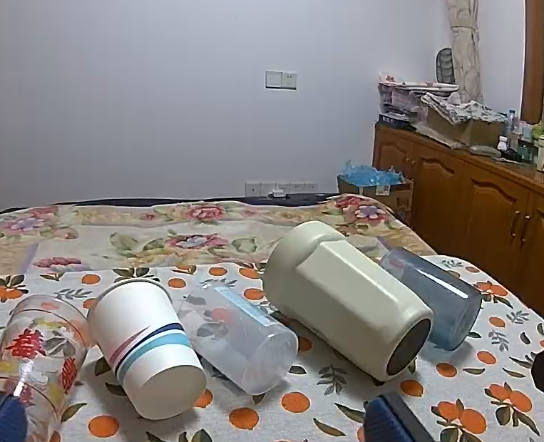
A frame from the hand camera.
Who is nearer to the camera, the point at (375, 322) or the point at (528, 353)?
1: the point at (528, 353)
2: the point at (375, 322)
2: the point at (375, 322)
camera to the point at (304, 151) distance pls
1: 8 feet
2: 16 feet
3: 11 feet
1: 8 feet
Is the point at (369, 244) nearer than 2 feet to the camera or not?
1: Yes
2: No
2: No
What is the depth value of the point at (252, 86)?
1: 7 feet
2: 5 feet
1: 7 feet
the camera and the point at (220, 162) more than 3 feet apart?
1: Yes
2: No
1: Yes
